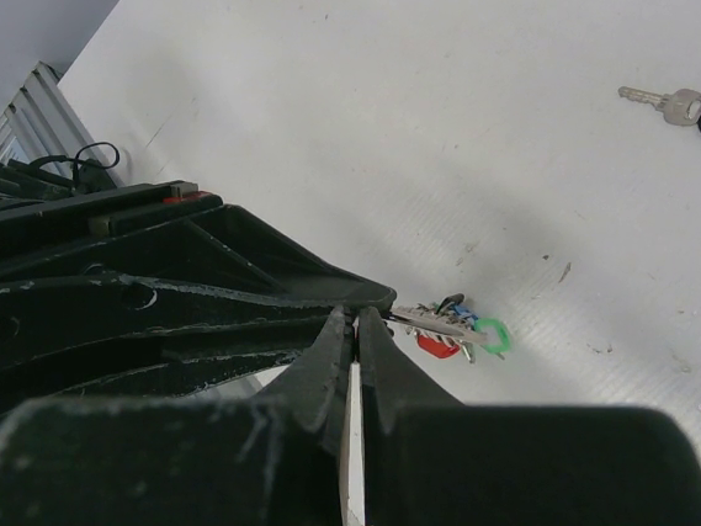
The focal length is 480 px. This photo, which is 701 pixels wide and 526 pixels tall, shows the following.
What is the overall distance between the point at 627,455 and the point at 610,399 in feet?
1.020

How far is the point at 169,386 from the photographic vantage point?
5.93 inches

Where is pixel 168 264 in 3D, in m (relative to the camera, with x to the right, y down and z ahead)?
(-0.062, 0.000, 0.165)

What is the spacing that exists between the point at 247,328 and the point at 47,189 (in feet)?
1.156

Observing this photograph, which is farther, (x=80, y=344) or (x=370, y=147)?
(x=370, y=147)

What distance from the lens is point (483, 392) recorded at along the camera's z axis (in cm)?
33.0

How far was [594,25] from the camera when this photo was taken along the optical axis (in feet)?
1.127

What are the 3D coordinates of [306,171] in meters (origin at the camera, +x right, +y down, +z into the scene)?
(-0.040, -0.081, 0.429)

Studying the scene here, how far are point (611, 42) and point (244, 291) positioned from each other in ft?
1.082

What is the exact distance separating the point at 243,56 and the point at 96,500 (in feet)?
1.712

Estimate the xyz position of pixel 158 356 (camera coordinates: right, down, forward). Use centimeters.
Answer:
(-6.0, 2.9, 15.1)

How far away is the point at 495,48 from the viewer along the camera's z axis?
37.3 cm

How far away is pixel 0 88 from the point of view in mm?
650

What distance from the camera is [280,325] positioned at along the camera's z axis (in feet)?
0.507

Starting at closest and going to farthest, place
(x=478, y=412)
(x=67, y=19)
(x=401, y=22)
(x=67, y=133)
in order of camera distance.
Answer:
(x=478, y=412), (x=401, y=22), (x=67, y=133), (x=67, y=19)

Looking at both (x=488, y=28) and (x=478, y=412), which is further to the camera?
(x=488, y=28)

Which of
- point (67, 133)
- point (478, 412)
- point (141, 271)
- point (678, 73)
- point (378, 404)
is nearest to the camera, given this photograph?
point (478, 412)

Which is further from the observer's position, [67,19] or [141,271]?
[67,19]

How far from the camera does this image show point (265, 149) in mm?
455

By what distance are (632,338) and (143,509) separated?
330 mm

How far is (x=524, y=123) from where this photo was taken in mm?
353

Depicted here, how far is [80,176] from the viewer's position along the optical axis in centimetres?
53.9

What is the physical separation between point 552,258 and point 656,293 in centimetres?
6.6
